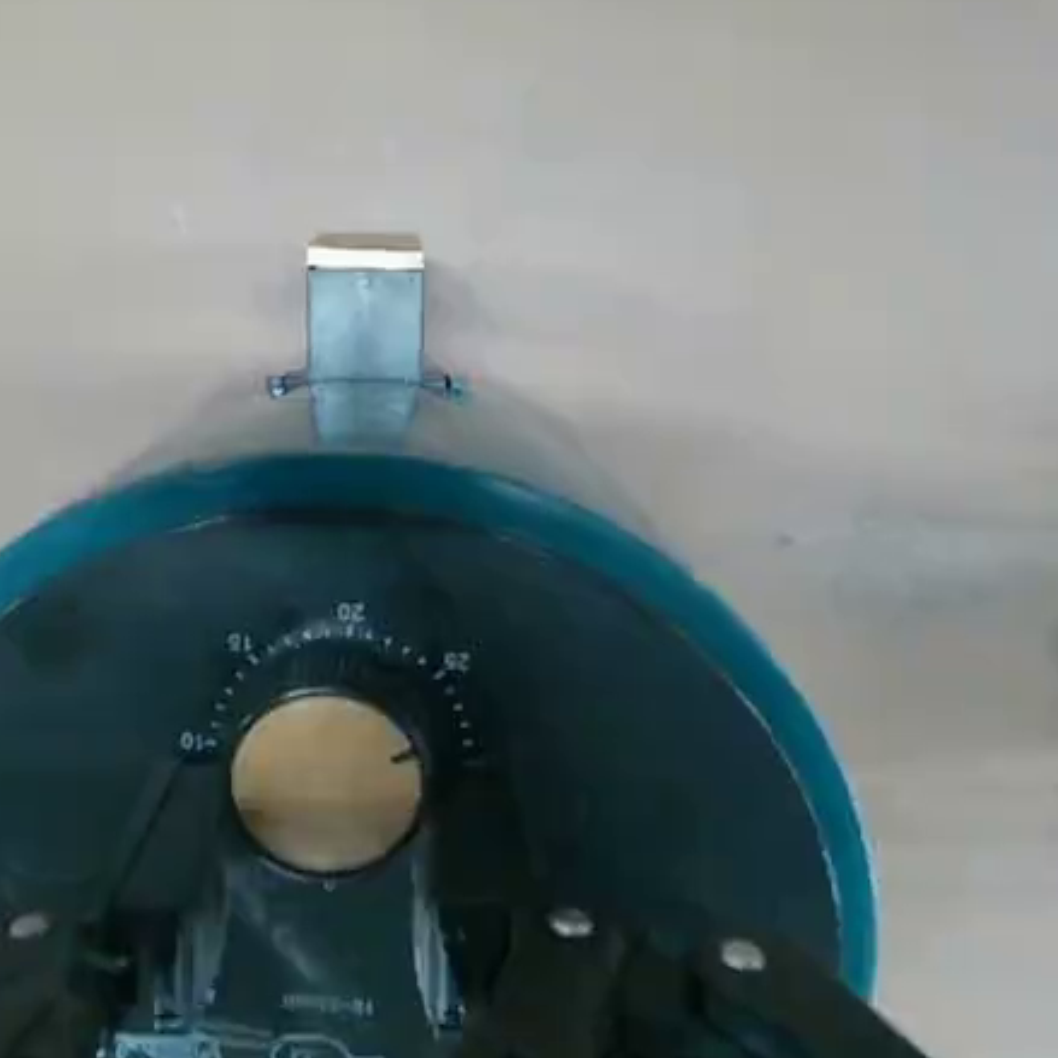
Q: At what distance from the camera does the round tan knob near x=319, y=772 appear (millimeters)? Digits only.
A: 148
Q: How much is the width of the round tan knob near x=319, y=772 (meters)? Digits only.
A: 0.030
